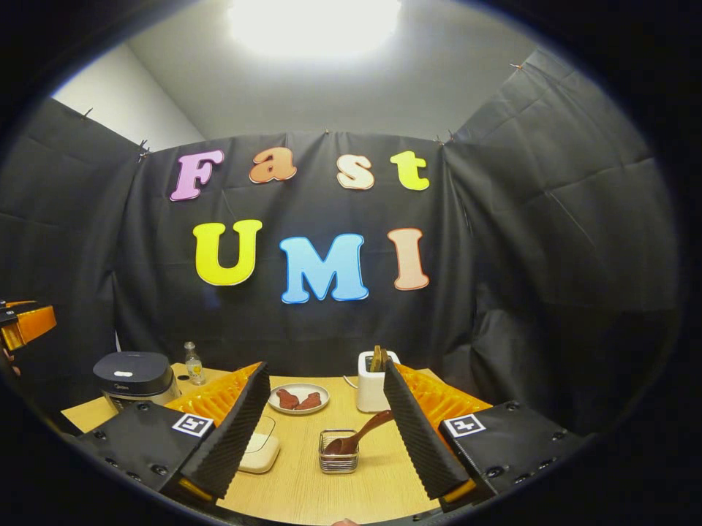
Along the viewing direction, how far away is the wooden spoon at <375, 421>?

12 in, roughly.

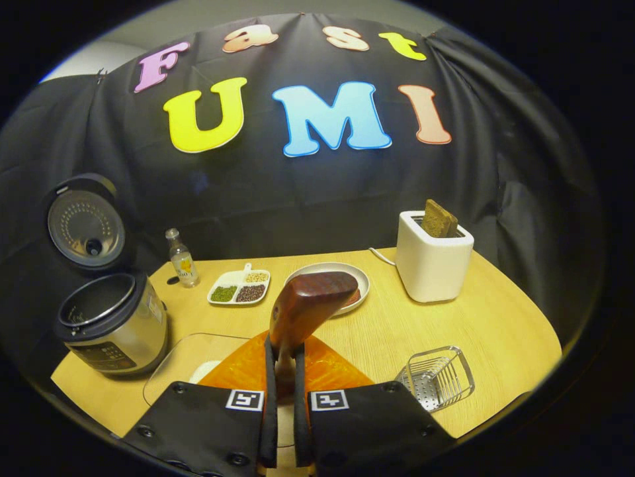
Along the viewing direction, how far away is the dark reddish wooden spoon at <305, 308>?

3 in, roughly.

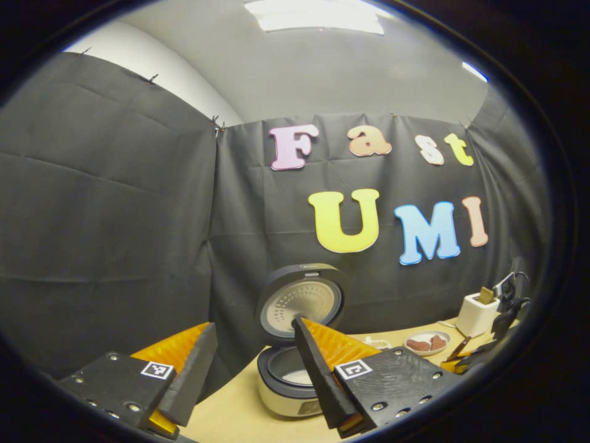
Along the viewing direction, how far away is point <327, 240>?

33 in, roughly.

